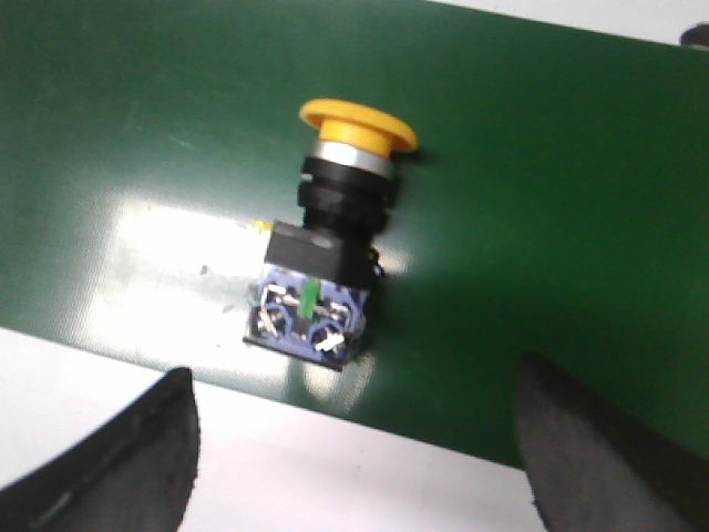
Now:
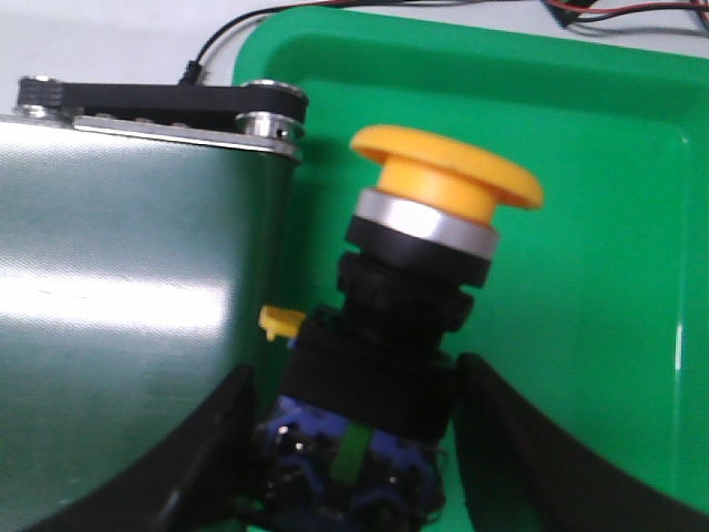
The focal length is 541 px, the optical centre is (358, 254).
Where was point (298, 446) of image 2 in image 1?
moved
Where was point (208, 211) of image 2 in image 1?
out of view
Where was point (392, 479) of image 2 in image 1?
moved
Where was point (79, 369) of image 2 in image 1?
out of view
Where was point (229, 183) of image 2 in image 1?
out of view
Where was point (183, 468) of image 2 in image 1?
on the gripper
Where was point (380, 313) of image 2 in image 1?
moved
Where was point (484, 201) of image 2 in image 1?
moved
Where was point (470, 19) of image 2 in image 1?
out of view
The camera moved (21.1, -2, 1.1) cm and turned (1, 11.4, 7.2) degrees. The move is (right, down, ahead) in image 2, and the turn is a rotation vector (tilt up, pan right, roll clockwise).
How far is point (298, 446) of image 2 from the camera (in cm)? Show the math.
In image 1: it moved, so can't triangulate
Depth ≈ 9.7 cm
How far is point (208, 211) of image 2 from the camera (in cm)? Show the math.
In image 1: out of view, so can't triangulate
Depth ≈ 19.6 cm
